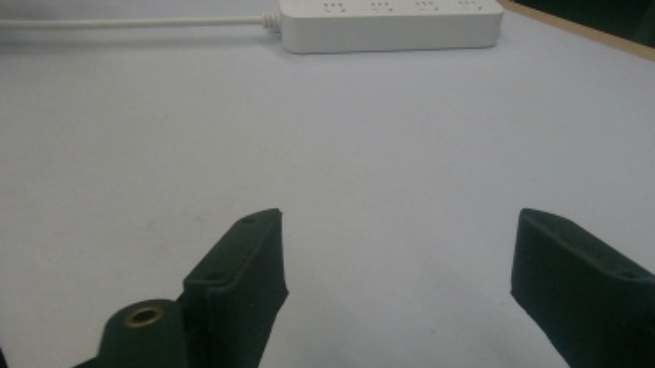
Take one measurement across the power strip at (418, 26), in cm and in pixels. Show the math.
Real size ≈ 19.4 cm
Edge pixels: (282, 26), (500, 26)
Apparent size = 500 − 282 = 218 px
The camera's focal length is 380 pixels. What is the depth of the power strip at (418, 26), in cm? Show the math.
Depth = focal length × real size ÷ apparent size = 380 × 19.4 ÷ 218 = 33.8 cm
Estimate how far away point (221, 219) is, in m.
0.191
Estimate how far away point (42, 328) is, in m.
0.146
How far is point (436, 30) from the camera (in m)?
0.336
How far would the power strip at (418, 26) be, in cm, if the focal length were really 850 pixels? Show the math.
Depth = focal length × real size ÷ apparent size = 850 × 19.4 ÷ 218 = 75.6 cm
